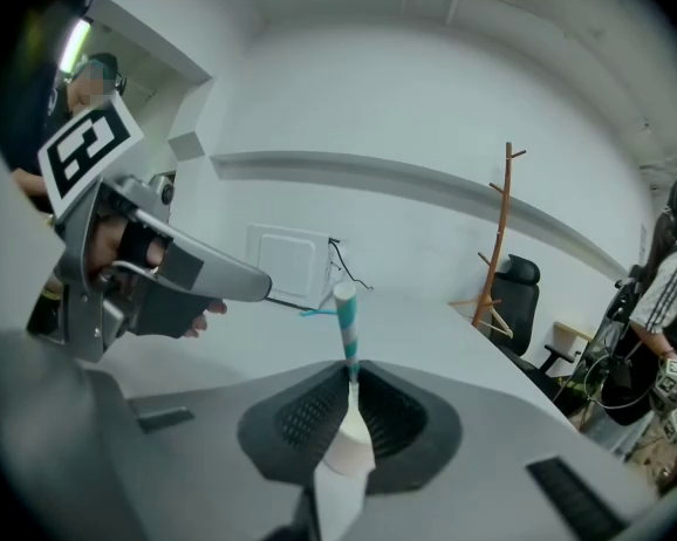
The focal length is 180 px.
the point at (298, 274) depth ... 55.4 centimeters
the point at (258, 303) distance from the point at (428, 234) ... 100.1 centimeters
which farther the point at (318, 207) or the point at (258, 303) ... the point at (318, 207)
the point at (433, 350)-the point at (220, 198) closer to camera ... the point at (433, 350)
estimated depth of the point at (428, 234) ... 101.4 centimeters
the point at (220, 198) distance from the point at (433, 350) ... 166.0 centimeters
lens-to-point at (334, 187) distance ... 107.1 centimeters
Distance (the point at (298, 274), the point at (318, 207)) ... 69.5 centimeters
